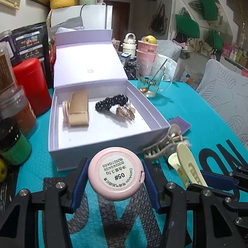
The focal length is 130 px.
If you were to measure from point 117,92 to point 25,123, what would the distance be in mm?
282

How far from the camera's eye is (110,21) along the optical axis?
820 mm

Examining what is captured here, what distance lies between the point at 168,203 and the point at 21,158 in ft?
0.84

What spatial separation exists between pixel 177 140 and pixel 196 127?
0.17 metres

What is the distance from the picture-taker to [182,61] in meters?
1.89

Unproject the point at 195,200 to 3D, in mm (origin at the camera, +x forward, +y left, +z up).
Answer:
(64, -49, -50)

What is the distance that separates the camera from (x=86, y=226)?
137 mm

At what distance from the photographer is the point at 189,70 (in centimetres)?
190.7

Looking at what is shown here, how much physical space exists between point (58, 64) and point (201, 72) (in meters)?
2.40

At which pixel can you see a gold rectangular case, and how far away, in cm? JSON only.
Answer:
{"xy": [79, 109], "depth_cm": 27.1}

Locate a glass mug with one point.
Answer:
(151,80)

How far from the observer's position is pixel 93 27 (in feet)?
2.67

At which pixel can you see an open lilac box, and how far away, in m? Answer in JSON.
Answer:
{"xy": [108, 134], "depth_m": 0.279}

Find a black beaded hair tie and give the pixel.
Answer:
(111, 104)

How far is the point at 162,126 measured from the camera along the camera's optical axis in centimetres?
26.0

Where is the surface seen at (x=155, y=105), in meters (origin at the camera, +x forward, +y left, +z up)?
(0.395, -0.102, 0.059)

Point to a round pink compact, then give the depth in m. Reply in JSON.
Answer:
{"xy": [116, 173], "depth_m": 0.099}

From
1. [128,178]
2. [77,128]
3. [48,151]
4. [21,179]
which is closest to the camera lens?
[128,178]

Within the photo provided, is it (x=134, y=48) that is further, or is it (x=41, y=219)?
(x=134, y=48)

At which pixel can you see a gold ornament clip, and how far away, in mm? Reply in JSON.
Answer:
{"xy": [126, 112], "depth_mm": 317}

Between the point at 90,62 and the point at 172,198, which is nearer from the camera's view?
the point at 172,198

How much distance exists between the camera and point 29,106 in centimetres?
23.5

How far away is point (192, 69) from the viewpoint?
1936 mm
